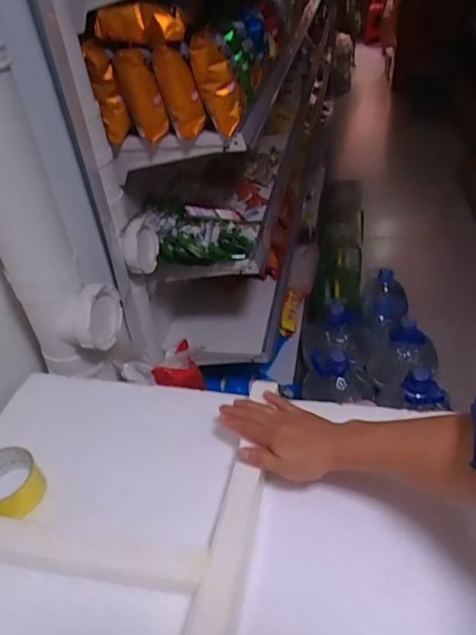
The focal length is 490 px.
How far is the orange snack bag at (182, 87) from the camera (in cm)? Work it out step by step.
Opposite edges: (162, 45), (195, 139)
True size ≈ 19.5 cm
Size in the image = sqrt((195 - 162)^2 + (139 - 45)^2) = 100 px
Depth = focal length * true size / size in the image = 490 * 19.5 / 100 = 95.5 cm
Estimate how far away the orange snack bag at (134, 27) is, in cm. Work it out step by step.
Opposite edges: (95, 18), (186, 28)
True size ≈ 16.8 cm
Size in the image = sqrt((186 - 95)^2 + (28 - 18)^2) = 92 px
Depth = focal length * true size / size in the image = 490 * 16.8 / 92 = 89.5 cm
